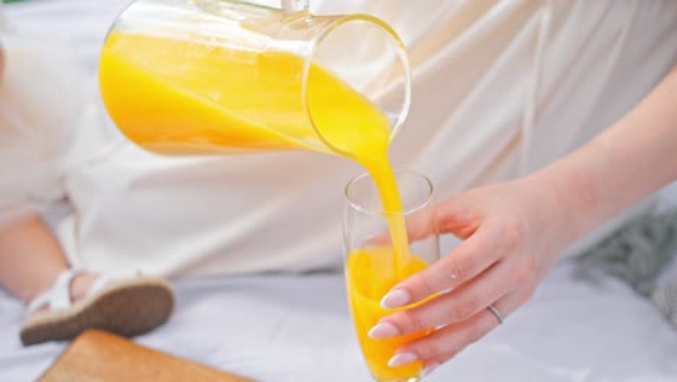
**Question:** From this photo, how wide is the white sandal?
**Answer:** 5.3 cm.

**Question:** i need the depth for the white sandal
**Answer:** 96.7 cm.

